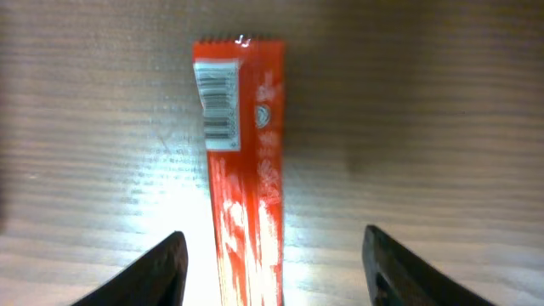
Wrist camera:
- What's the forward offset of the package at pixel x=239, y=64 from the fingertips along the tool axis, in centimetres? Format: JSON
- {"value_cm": 2.2}
